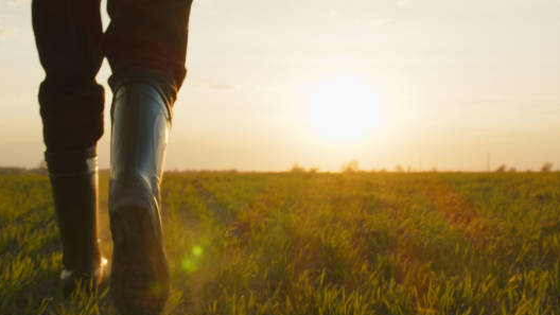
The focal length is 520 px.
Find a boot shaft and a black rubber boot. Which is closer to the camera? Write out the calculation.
Boot shaft: pixel (76, 209), depth ≈ 128.1 cm
Black rubber boot: pixel (138, 200), depth ≈ 101.3 cm
Comparison: 101.3 < 128.1
Answer: black rubber boot
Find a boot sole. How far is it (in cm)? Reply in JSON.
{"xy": [138, 264], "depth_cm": 100.1}
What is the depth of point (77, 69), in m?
1.225
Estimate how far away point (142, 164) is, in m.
1.091
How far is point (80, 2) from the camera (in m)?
1.193
